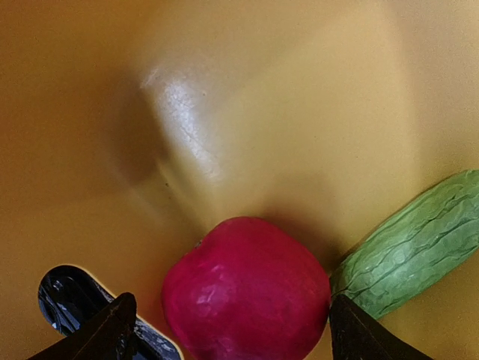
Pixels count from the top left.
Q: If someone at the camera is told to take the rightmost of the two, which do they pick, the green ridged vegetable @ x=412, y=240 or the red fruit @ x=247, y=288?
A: The green ridged vegetable.
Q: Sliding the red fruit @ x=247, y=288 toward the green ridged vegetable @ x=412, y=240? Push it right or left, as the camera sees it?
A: Right.
